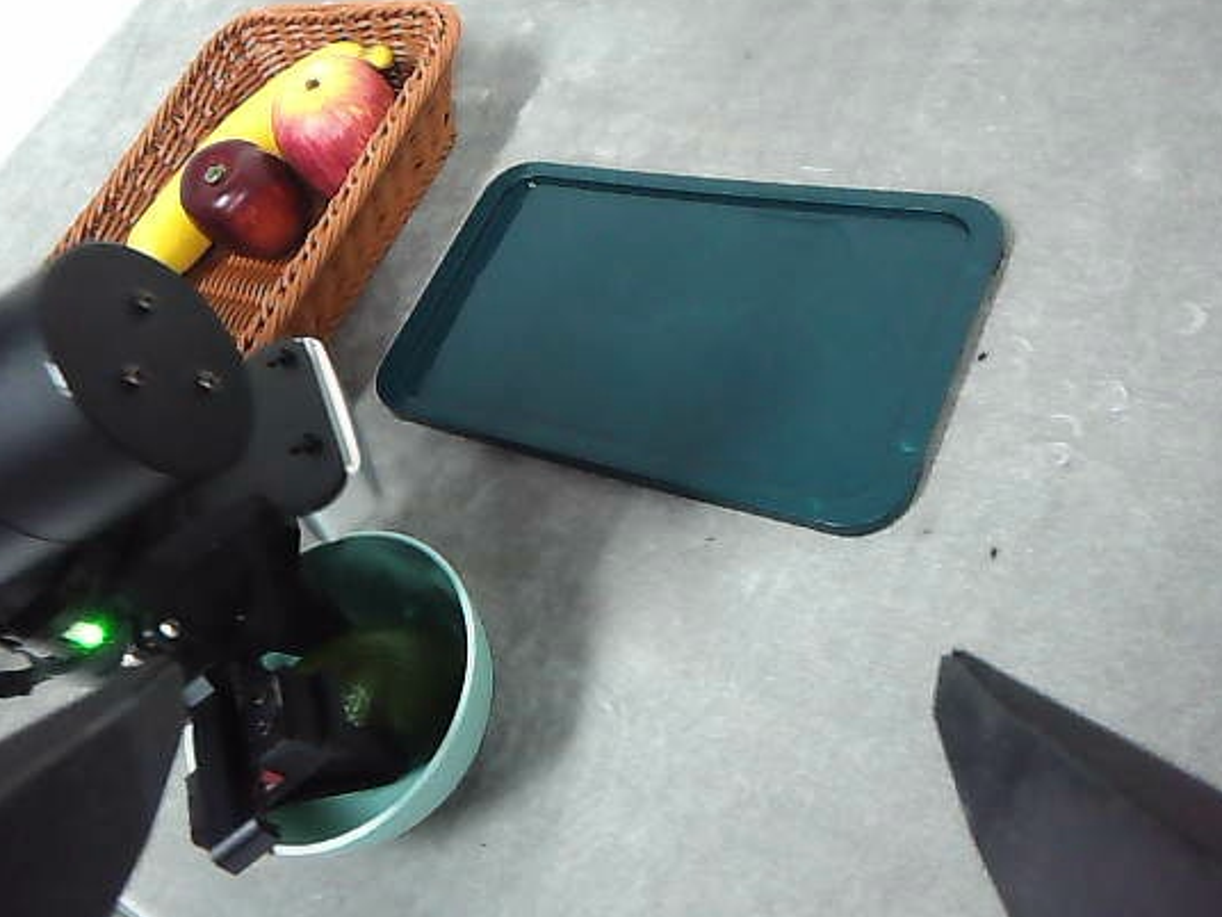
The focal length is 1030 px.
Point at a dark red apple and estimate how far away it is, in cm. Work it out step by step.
Pixel: (245, 197)
Endpoints: (223, 245), (269, 153)
Size in pixels = sqrt((269 - 223)^2 + (245 - 153)^2) = 103 px
Real size: about 5.5 cm
Depth = focal length * real size / size in pixels = 1030 * 5.5 / 103 = 55.0 cm
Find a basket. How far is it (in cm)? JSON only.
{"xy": [270, 299], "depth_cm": 48.8}
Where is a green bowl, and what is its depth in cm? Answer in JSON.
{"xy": [375, 573], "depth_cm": 39.6}
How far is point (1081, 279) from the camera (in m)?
0.41
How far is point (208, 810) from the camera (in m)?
0.30
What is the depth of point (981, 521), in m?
0.37
